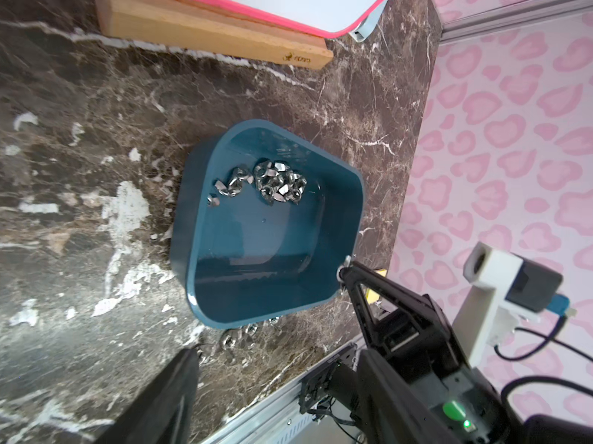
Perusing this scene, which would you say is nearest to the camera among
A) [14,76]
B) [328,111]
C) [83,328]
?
[14,76]

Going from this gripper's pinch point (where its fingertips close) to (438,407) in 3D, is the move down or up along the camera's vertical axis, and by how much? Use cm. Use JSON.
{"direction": "down", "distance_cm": 8.3}

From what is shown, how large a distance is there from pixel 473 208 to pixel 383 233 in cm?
25.1

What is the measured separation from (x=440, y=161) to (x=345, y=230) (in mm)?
492

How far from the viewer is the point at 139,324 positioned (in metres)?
0.213

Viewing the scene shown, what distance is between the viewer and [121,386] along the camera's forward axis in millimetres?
212

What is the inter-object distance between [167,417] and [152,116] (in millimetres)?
194

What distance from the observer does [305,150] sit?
0.804 ft

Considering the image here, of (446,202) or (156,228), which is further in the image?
(446,202)

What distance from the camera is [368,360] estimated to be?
0.288 feet

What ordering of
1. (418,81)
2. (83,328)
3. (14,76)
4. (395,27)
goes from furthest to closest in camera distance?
(418,81)
(395,27)
(83,328)
(14,76)

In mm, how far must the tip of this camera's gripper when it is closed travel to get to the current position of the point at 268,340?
287

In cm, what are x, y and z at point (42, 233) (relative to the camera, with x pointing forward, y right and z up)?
(15.3, -17.0, -0.7)

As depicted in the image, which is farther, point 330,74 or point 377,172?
point 377,172

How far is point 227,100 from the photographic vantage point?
0.769 feet

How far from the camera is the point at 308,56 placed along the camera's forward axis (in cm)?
22.4

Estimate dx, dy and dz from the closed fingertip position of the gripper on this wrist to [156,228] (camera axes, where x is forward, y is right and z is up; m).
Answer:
(0.113, -0.115, 0.045)

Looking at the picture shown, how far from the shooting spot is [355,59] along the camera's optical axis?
0.376 meters

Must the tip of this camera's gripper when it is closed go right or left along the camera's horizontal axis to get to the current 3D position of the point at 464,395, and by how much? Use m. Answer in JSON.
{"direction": "right", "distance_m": 0.136}

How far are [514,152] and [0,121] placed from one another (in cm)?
82.8

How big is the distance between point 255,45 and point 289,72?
0.112 m

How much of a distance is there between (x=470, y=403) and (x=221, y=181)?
273mm

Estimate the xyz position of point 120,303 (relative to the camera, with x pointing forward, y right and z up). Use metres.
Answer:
(0.198, -0.149, -0.064)

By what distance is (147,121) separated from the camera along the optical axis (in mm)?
186

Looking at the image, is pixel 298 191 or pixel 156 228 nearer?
pixel 156 228

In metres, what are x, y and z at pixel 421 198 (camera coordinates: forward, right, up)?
(0.727, 0.345, 0.062)

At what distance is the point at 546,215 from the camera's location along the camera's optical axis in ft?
1.918
